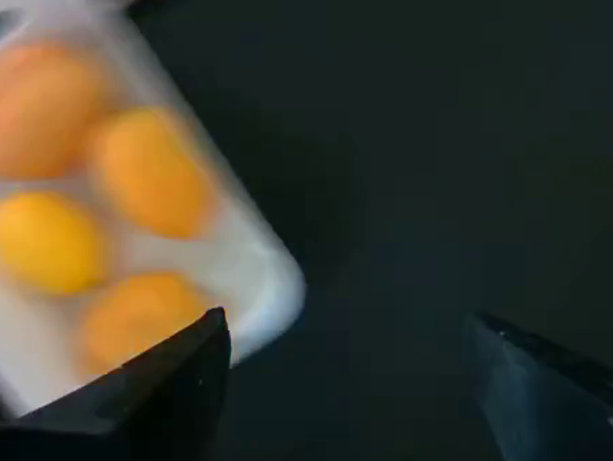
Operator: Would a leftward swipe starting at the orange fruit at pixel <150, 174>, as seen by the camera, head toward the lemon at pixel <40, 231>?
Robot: yes
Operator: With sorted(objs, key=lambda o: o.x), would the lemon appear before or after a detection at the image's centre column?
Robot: before
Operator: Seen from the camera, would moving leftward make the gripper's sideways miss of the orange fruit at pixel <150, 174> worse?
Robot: no
